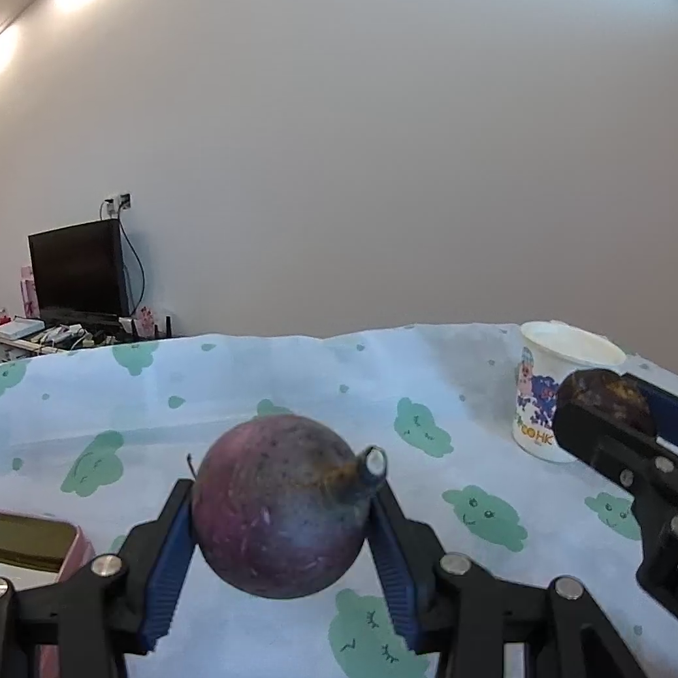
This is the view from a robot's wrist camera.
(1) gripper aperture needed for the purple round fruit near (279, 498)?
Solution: Approximately 1.8 in.
